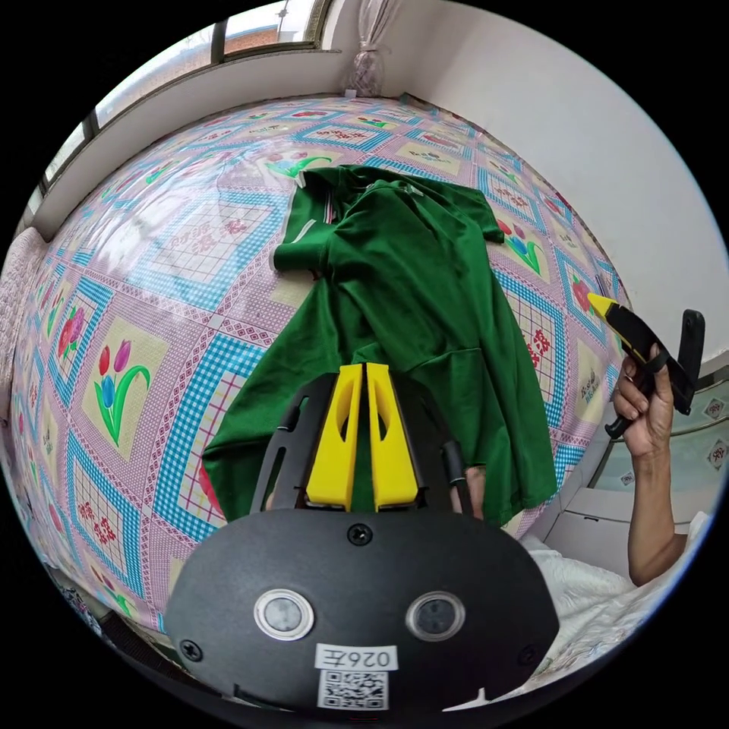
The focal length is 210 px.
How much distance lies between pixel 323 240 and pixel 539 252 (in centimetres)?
46.5

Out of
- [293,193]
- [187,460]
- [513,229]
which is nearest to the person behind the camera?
[187,460]

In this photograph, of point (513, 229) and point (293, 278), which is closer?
point (293, 278)

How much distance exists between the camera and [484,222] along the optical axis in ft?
0.993

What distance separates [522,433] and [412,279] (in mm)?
233

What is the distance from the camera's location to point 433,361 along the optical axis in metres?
0.194

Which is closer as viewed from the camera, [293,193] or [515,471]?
[515,471]

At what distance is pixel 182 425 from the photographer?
162mm

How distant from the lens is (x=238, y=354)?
0.624ft

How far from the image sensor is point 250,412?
0.568ft

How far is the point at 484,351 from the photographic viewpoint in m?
0.222

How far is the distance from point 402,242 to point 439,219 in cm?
13.9

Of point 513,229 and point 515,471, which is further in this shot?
point 513,229

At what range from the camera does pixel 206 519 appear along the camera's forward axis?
143 millimetres

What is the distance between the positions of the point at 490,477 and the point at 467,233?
0.343 metres

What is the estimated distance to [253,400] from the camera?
176 millimetres

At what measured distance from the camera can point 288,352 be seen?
193mm

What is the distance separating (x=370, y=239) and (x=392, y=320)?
98mm

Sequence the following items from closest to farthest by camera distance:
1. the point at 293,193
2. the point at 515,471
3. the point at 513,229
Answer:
the point at 515,471 < the point at 293,193 < the point at 513,229

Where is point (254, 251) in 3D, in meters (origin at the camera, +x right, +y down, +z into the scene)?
(-0.145, -0.151, 0.224)

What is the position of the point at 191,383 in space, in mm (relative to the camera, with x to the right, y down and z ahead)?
(-181, 13, 174)

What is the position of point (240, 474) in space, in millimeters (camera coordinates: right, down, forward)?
(-114, 92, 156)

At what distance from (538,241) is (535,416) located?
42.4 centimetres
